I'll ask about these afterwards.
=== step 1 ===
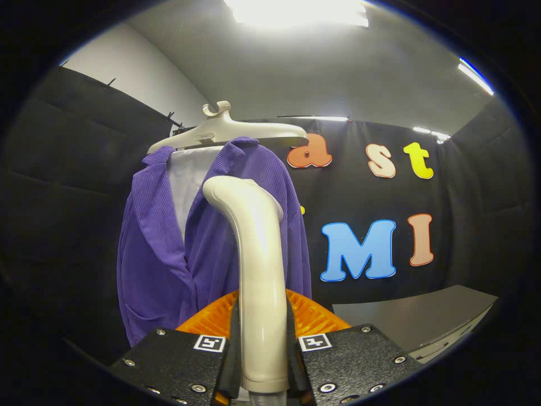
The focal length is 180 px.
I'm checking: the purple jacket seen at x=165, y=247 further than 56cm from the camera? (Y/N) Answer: N
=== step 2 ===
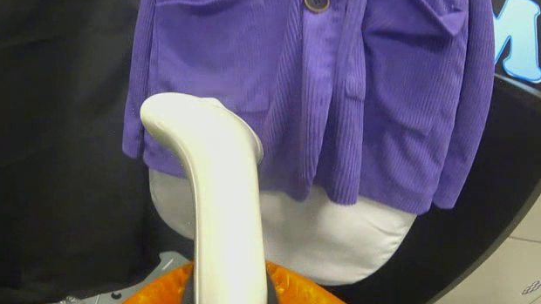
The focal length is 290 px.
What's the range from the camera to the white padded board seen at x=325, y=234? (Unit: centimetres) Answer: 26.7cm
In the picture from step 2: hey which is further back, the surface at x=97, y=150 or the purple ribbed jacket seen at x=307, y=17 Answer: The surface at x=97, y=150
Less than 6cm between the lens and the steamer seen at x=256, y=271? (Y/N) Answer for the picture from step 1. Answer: N
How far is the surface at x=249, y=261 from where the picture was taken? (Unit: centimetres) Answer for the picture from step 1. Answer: 11.5cm
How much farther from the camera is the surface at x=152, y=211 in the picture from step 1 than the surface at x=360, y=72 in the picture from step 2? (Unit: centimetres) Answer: 5.9cm
